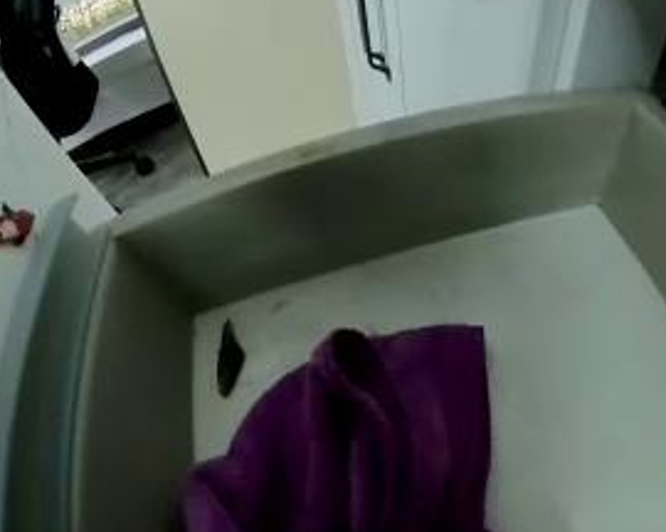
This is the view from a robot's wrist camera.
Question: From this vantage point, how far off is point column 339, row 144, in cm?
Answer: about 13.0 cm

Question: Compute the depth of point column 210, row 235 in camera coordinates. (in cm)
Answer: about 14.5 cm

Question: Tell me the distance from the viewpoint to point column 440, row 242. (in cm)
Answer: about 15.9 cm

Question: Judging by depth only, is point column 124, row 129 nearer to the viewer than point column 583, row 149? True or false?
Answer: false

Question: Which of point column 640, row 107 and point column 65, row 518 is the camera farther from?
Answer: point column 640, row 107

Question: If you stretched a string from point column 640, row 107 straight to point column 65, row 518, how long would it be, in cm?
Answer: about 23.0 cm

